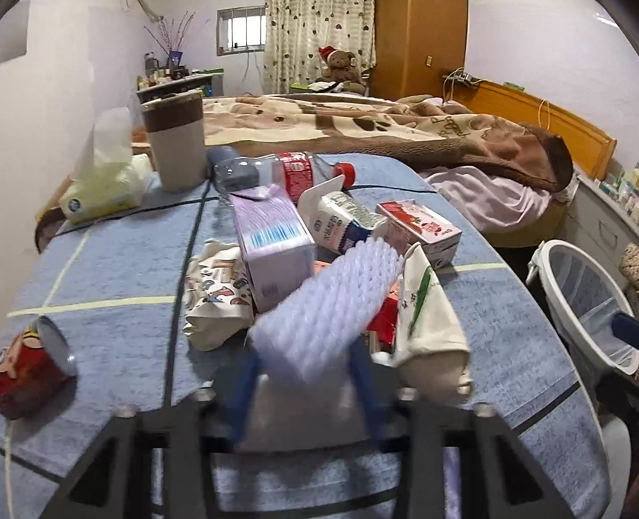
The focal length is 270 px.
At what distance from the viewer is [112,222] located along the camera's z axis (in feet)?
0.87

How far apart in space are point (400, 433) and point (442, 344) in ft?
0.16

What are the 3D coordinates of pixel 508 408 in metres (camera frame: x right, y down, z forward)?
(0.131, 0.098, 0.126)

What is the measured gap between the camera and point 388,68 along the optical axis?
1.79 m

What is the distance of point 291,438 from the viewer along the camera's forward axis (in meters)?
0.10

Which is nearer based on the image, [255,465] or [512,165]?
[255,465]

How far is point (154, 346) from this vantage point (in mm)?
152

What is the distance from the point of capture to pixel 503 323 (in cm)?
18.2

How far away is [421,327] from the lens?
0.11 meters

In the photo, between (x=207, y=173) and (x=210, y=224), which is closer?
(x=210, y=224)

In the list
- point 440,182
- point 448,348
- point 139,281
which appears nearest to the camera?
point 448,348

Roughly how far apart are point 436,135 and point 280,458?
3.589 feet

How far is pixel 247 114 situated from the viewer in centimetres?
93.3

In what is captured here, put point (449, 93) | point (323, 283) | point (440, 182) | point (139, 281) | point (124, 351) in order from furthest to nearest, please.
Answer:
point (449, 93), point (440, 182), point (139, 281), point (124, 351), point (323, 283)

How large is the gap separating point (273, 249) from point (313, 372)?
0.207 ft

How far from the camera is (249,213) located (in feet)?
0.49

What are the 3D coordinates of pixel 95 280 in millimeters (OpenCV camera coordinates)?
(-217, 17, 190)

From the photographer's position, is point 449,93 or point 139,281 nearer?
point 139,281

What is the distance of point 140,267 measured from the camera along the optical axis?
0.682ft

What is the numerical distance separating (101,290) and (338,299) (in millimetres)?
219

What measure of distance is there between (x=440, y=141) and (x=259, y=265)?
2.123ft

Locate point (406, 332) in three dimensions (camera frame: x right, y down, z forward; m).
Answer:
(0.042, 0.034, 0.119)

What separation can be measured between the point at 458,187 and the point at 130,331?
690mm
